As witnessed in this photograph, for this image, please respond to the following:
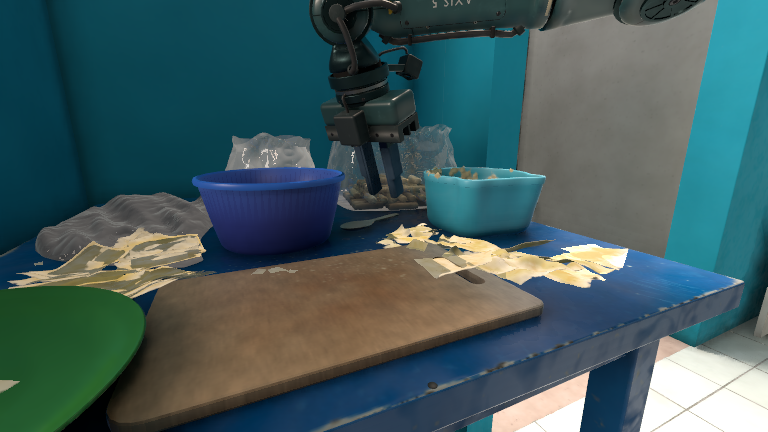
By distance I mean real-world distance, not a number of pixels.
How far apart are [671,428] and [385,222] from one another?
970mm

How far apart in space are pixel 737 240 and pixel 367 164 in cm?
138.9

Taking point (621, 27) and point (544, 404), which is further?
point (621, 27)

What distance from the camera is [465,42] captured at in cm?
61.5

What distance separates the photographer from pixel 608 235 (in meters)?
2.130

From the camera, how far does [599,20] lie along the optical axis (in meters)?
2.051

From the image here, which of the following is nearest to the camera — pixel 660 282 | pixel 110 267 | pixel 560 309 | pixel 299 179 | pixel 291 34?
pixel 560 309

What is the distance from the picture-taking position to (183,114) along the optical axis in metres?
0.615

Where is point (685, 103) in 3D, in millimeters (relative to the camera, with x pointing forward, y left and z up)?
(1713, -1537, 574)

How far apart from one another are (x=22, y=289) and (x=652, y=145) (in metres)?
2.422

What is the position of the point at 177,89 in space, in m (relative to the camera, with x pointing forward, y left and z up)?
(0.603, 0.371, 0.227)

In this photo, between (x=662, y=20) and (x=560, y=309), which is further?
(x=662, y=20)

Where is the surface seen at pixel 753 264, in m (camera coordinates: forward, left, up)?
(1.227, -1.349, -0.177)

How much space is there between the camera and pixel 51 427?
0.116m

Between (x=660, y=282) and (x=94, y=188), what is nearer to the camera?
(x=660, y=282)

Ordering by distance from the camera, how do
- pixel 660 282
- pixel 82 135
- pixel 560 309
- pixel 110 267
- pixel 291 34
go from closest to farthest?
pixel 560 309 < pixel 660 282 < pixel 110 267 < pixel 82 135 < pixel 291 34

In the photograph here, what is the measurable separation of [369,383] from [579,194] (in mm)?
2512

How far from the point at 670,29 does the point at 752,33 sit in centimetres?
98.9

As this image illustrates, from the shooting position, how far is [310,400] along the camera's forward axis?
152 millimetres

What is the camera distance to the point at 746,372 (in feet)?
3.425

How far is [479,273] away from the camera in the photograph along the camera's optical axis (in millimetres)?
270

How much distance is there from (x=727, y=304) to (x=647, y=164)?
6.748ft

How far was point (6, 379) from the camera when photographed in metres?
0.156
